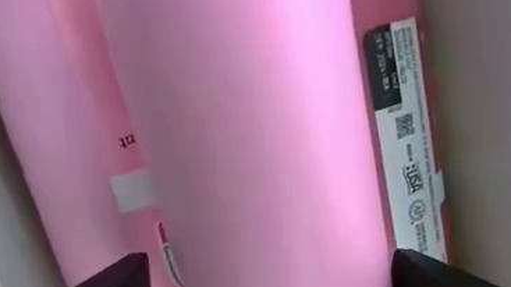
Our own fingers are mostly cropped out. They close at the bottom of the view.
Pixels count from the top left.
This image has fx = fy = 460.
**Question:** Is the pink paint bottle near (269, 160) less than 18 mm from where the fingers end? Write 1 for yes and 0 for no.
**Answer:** 0

